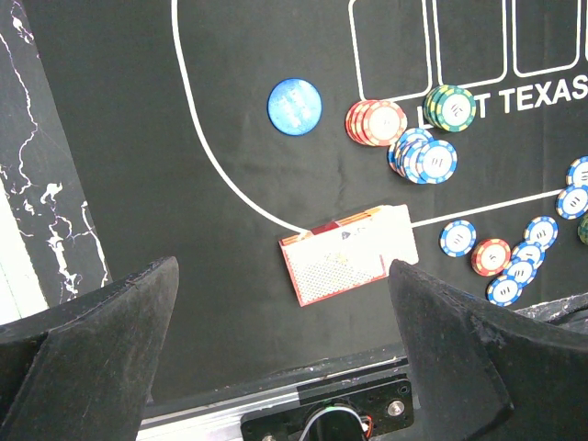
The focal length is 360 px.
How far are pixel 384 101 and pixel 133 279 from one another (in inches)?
10.94

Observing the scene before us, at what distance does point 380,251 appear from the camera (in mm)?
349

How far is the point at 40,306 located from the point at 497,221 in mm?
467

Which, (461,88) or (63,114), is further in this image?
(461,88)

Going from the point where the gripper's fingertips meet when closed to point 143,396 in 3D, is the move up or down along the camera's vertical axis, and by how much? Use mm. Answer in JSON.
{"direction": "down", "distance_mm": 38}

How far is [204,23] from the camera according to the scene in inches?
11.78

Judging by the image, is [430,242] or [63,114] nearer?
[63,114]

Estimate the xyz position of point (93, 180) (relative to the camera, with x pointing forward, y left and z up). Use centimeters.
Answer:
(31.5, 17.1, 3.8)

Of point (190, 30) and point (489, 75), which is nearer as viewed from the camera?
point (190, 30)

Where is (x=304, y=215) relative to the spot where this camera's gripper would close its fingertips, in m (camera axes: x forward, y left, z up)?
(0.201, -0.019, 0.026)

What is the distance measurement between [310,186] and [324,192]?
15mm

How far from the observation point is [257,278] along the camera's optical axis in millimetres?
359

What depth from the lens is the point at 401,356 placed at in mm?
423

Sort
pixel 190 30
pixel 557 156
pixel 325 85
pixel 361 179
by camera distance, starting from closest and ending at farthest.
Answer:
pixel 190 30 < pixel 325 85 < pixel 361 179 < pixel 557 156

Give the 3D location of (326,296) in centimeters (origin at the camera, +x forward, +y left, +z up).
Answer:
(35.0, -3.8, -7.1)

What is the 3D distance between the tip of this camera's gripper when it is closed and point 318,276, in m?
0.199

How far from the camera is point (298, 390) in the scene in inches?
15.88

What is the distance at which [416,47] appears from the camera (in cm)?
32.9

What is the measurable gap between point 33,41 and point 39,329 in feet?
1.008

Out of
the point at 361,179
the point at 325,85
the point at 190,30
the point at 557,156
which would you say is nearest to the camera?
the point at 190,30

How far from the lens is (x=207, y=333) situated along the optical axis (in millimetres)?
365

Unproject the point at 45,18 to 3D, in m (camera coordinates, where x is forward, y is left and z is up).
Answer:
(0.282, 0.192, 0.162)

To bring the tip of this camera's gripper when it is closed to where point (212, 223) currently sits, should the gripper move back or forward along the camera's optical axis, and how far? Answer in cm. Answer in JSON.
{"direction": "forward", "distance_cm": 19.0}

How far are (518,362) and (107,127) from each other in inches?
12.97

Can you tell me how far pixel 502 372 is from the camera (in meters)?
0.072

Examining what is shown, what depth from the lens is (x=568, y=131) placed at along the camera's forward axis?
0.371 m

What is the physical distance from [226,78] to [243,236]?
0.470ft
